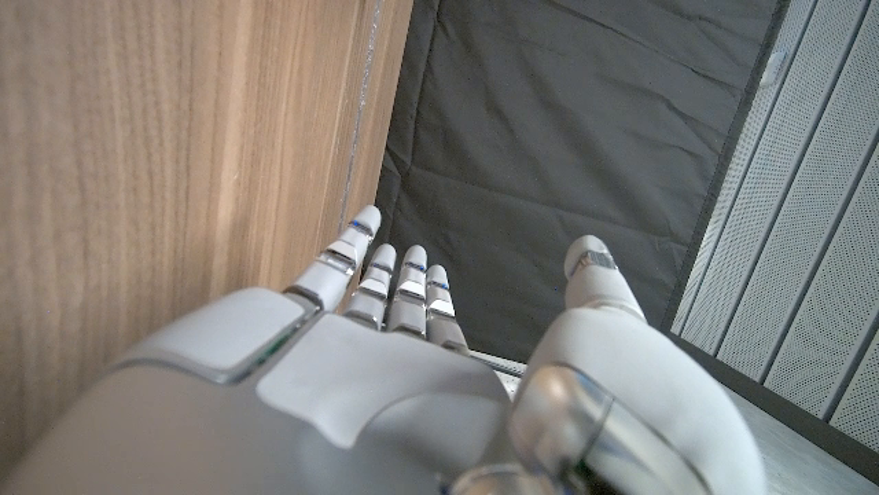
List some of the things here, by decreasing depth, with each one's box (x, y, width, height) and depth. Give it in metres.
- white perforated panel: [681, 0, 184, 353], 1.404 m
- white perforated panel: [672, 0, 142, 334], 1.364 m
- dark gray fabric sheet: [376, 0, 401, 360], 0.698 m
- wooden panel: [0, 0, 411, 476], 0.131 m

